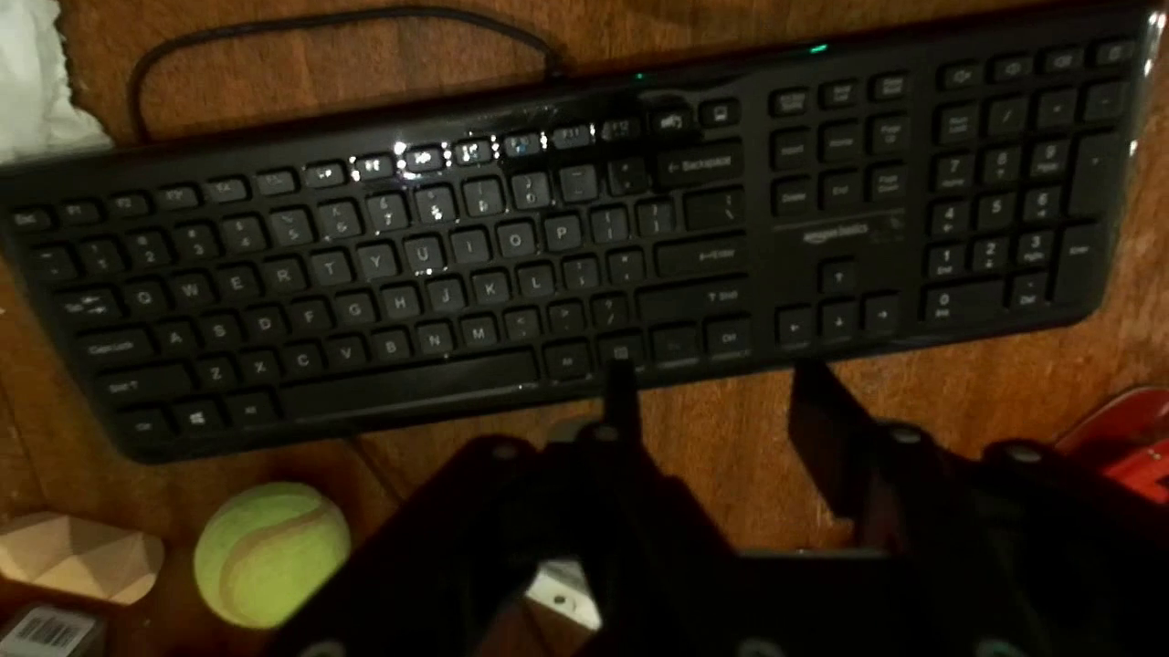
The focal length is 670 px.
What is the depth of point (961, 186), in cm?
26.8
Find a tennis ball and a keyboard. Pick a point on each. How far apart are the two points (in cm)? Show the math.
Tennis ball: at (274, 541), depth ≈ 28.3 cm
Keyboard: at (834, 199), depth ≈ 26.7 cm
Gap in the image plane ≈ 27.1 cm
Depth gap = 28.3 − 26.7 = 1.6 cm
Distance = √(gap in the image plane² + depth gap²) = √(27.1² + 1.6²) = 27.1 cm
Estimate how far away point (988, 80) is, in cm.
25.3
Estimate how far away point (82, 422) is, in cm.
31.3
